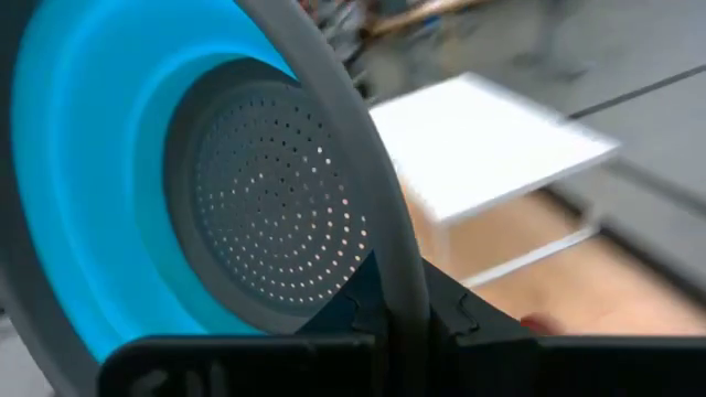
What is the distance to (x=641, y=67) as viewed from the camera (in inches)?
99.60

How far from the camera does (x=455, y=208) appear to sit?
38.0 cm

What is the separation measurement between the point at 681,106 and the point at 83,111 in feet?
9.42

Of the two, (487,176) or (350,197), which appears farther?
(487,176)

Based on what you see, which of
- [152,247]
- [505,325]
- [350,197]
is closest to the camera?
[505,325]

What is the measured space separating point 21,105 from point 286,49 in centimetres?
14.9

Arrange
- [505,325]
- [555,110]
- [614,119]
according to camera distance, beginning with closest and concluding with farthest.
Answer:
[505,325] → [614,119] → [555,110]

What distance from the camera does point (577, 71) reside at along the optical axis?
8.882ft

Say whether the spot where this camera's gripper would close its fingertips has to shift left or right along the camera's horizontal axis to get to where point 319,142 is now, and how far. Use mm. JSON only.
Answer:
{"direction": "left", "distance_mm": 24}

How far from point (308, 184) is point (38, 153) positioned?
4.90 inches

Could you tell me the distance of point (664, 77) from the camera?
7.748 feet

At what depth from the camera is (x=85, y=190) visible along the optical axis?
0.554 feet

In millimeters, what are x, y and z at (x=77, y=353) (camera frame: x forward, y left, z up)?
(166, 130, -71)

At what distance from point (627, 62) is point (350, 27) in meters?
2.16

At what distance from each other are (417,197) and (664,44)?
11.477 ft

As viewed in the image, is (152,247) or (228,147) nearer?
(228,147)

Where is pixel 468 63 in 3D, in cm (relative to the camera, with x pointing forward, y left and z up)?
(329.4, -105.4, 127.4)

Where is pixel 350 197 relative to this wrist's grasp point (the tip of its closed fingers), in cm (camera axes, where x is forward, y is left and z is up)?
(2.9, 1.2, 2.0)

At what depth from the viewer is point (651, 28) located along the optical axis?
3018 mm

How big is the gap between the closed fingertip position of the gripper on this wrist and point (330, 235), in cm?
4.3

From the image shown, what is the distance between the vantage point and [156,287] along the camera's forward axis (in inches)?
7.15

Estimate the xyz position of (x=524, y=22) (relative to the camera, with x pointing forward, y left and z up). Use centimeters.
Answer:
(374.1, -179.6, 188.4)

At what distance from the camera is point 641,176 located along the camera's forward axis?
5.682 feet

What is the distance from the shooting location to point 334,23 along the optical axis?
1.99 m

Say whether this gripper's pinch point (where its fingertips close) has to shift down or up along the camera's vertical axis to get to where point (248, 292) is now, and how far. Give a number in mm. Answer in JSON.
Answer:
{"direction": "down", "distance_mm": 27}

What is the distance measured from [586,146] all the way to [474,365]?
449mm
